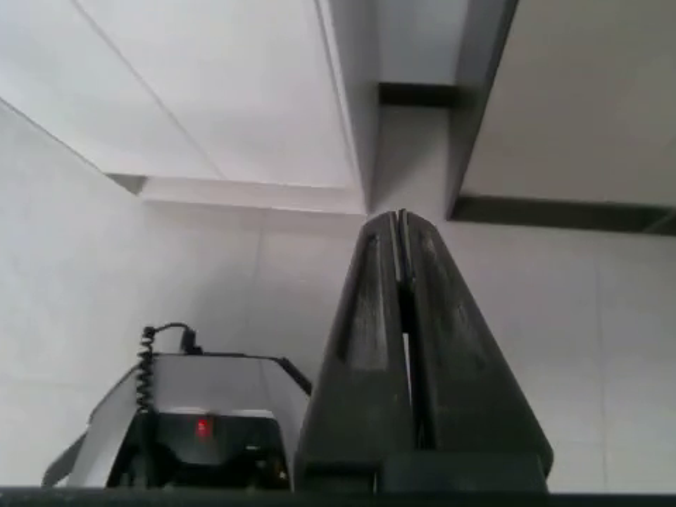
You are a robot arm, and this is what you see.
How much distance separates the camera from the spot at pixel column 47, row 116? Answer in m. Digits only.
0.892
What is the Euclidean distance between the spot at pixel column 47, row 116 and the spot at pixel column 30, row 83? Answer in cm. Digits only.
12.2
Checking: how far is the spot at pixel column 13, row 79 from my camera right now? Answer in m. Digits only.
0.769
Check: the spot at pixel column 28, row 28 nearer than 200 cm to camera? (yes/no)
yes
